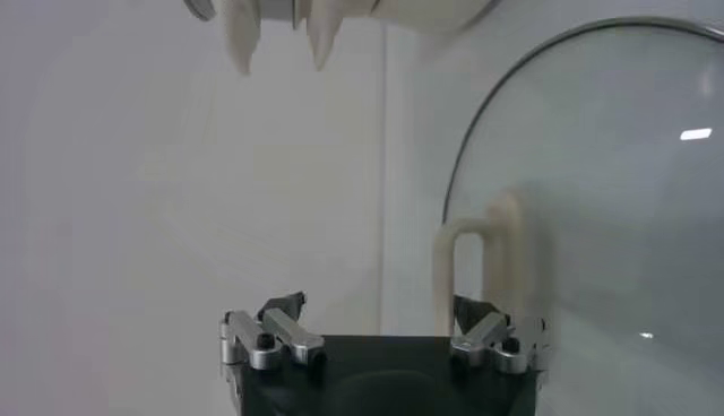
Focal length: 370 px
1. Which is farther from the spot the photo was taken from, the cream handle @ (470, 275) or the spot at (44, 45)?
the spot at (44, 45)
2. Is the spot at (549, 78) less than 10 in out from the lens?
yep
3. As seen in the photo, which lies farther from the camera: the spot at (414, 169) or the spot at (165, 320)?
the spot at (165, 320)
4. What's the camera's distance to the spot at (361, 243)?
about 23.0 in
